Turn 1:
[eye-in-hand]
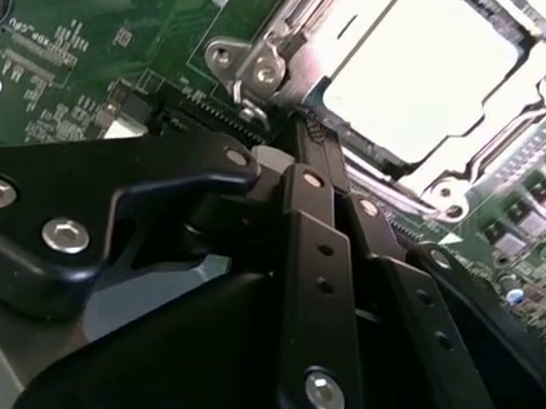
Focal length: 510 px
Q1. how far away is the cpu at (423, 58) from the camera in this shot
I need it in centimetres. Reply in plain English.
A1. The depth is 13.9 centimeters.

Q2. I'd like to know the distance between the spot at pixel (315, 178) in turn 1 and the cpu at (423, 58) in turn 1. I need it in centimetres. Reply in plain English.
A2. They're about 4.7 centimeters apart.

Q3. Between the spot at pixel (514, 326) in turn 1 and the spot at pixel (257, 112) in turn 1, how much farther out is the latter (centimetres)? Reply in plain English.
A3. Looks like 4.0 centimeters.

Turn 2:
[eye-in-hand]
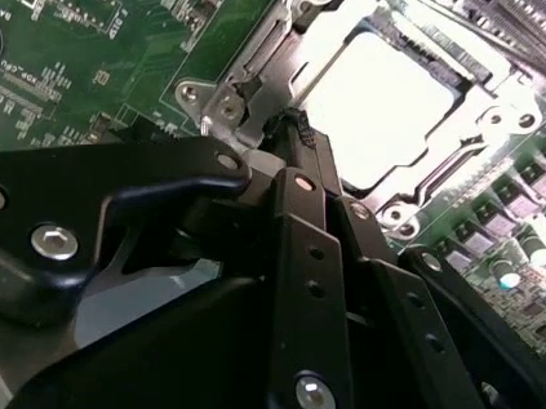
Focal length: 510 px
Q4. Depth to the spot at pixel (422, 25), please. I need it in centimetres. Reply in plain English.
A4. Depth: 14.8 centimeters.

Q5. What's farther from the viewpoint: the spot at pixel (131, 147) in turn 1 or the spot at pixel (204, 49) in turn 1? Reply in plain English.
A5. The spot at pixel (204, 49) in turn 1 is more distant.

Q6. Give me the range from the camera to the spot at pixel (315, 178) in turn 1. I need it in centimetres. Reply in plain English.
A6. The camera is 12.6 centimeters from the spot at pixel (315, 178) in turn 1.

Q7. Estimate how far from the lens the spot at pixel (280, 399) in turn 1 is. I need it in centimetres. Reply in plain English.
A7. Its depth is about 6.4 centimeters.

